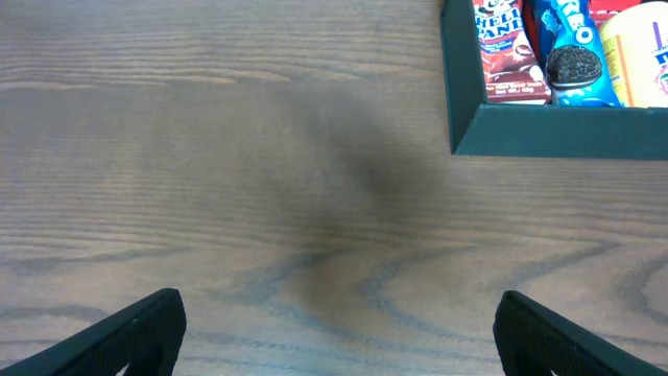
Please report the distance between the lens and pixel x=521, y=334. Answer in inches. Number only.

3.2

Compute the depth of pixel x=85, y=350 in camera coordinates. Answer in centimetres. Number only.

6.2

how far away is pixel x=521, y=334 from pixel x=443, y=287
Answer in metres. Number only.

0.200

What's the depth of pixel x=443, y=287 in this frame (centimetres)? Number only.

27.2

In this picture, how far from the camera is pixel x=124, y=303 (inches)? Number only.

11.0

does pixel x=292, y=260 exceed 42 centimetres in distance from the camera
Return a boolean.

false

